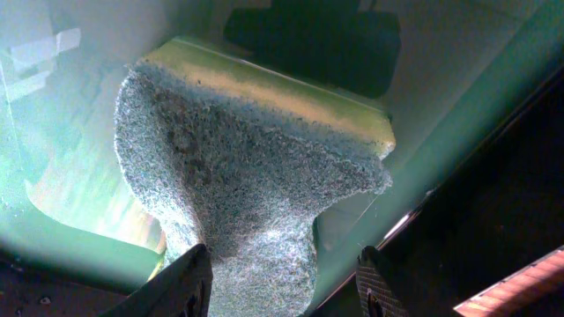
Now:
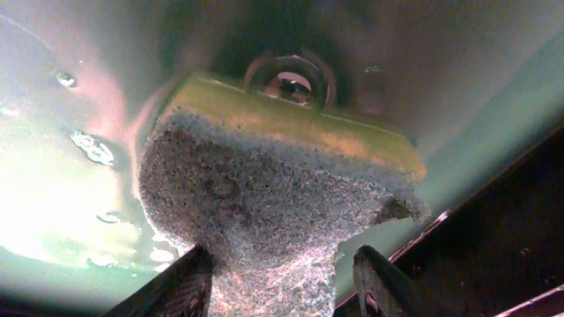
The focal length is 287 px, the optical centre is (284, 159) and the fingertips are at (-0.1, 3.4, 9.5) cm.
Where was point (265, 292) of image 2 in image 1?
[238, 261]
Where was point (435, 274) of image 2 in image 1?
[418, 256]
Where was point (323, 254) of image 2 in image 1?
[296, 229]
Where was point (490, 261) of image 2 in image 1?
[467, 241]
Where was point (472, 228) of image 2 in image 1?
[453, 206]
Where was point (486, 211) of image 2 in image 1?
[466, 187]
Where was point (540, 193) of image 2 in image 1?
[518, 161]
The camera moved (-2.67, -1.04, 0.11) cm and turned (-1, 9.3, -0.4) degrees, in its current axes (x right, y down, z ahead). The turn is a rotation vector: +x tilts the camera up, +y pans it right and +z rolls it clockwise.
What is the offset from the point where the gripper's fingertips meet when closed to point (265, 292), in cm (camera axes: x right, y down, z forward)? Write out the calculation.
Match in image 1: (238, 261)
Lens distortion: small
With the camera's turn undone = (238, 261) rotated by (1, -9.3, 0.4) degrees = (188, 259)
Shift in x = 188 - 265 = -77 px
Pixels from centre = 188 - 284 = -96 px
Depth = (focal length · move right - pixels from centre · move ahead) / shift = (287 · (-2.67) - (-96) · 0.11) / (-77) = (-766.29 - (-10.56)) / (-77) = -755.73 / (-77) = 9.8 cm
Right of the camera = (x - centre x) · depth / focal length = (265 - 284) · 9.8 / 287 = -0.6 cm
Down from the camera = (y - centre y) · depth / focal length = (292 - 159) · 9.8 / 287 = 4.5 cm
From the fingertips = (right, down, depth) - fingertips = (-0.6, 4.5, 9.8) - (-0.1, 3.4, 9.5) = (-0.5, 1.1, 0.3) cm
Between the fingers? maybe
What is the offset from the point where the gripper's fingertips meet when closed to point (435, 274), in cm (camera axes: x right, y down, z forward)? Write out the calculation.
Match in image 1: (418, 256)
Lens distortion: small
With the camera's turn undone = (418, 256) rotated by (1, -9.3, 0.4) degrees = (364, 246)
Shift in x = 364 - 435 = -71 px
Pixels from centre = 364 - 284 = 80 px
Depth = (focal length · move right - pixels from centre · move ahead) / shift = (287 · (-2.67) - 80 · 0.11) / (-71) = (-766.29 - 8.8) / (-71) = -775.09 / (-71) = 10.9 cm
Right of the camera = (x - centre x) · depth / focal length = (435 - 284) · 10.9 / 287 = 5.7 cm
Down from the camera = (y - centre y) · depth / focal length = (274 - 159) · 10.9 / 287 = 4.4 cm
From the fingertips = (right, down, depth) - fingertips = (5.7, 4.4, 10.9) - (-0.1, 3.4, 9.5) = (5.8, 1.0, 1.4) cm
Between the fingers? no
